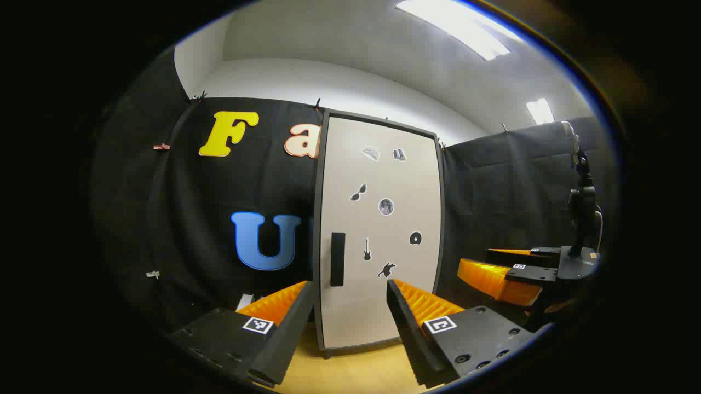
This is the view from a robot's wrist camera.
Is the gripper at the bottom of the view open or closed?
The gripper is open.
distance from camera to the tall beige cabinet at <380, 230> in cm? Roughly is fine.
42 cm
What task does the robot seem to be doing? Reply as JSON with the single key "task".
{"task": "approaching a cabinet door, possibly to open it"}
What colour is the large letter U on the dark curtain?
The letter U is blue.
